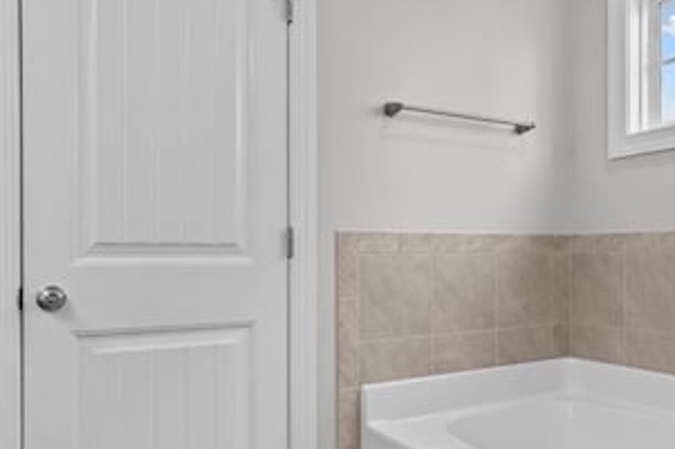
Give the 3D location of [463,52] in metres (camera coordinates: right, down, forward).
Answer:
(0.48, -0.64, 2.36)

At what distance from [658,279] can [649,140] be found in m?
0.51

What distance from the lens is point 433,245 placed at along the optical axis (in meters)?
2.26

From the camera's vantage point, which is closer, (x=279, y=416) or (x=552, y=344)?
(x=279, y=416)

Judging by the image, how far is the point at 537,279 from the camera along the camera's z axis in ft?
8.14

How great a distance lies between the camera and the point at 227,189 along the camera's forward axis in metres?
1.96

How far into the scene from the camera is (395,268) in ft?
7.20

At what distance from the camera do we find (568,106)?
2.60 metres

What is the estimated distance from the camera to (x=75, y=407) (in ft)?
5.80

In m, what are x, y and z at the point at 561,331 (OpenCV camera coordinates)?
(0.93, 0.44, 2.53)

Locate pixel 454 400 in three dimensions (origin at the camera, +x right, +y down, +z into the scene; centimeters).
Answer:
(43, 63, 224)

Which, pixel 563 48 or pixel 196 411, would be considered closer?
pixel 196 411

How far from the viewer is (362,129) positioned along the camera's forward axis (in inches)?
85.2

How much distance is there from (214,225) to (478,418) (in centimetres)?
110

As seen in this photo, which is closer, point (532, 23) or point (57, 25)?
point (57, 25)

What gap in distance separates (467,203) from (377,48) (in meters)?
0.64

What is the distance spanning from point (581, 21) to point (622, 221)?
0.86m

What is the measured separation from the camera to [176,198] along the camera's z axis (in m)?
1.90

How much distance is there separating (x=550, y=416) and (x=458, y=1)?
158 cm

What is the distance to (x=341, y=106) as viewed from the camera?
214cm

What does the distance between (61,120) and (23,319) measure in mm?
514
